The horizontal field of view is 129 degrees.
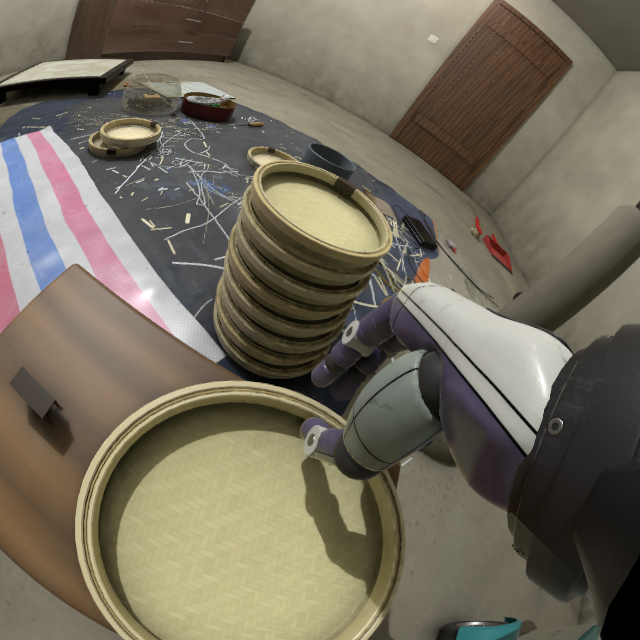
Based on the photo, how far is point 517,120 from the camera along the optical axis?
1.845m

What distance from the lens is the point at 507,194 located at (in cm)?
243.4

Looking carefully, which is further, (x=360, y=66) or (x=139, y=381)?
(x=360, y=66)

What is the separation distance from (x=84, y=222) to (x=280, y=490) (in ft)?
1.745

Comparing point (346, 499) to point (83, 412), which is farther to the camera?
point (346, 499)

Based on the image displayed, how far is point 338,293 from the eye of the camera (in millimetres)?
323

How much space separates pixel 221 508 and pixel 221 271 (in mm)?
398

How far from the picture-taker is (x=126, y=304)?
174 millimetres

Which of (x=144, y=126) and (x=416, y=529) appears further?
(x=144, y=126)

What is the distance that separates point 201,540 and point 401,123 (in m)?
3.171

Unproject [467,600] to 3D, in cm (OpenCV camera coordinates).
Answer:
(26.7, 50.8, 28.2)

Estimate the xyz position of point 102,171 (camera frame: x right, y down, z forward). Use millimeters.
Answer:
(-494, -337, 450)

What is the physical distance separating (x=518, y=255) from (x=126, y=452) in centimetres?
260.7

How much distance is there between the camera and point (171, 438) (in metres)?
0.142

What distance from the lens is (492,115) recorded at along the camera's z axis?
193.5cm

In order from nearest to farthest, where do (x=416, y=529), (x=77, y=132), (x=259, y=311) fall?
(x=259, y=311), (x=416, y=529), (x=77, y=132)

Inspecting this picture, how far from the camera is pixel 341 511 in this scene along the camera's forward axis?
0.162 m

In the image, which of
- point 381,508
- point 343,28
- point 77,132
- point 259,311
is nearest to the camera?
point 381,508

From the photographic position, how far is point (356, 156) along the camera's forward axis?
4.226ft

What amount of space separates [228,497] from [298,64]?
344.2 cm

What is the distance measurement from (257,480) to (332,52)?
3353 mm

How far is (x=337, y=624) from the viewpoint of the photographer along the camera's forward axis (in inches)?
4.21

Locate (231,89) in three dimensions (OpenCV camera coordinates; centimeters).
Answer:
(-52.3, -136.3, 123.7)
